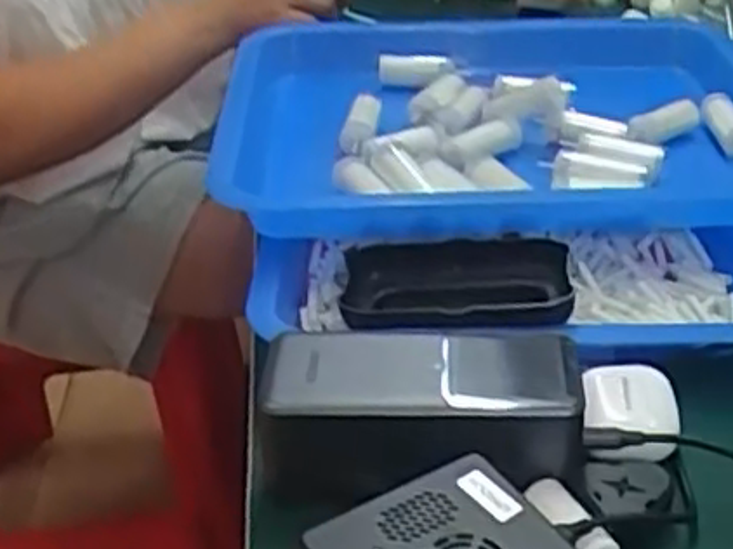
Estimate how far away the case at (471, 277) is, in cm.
49.9
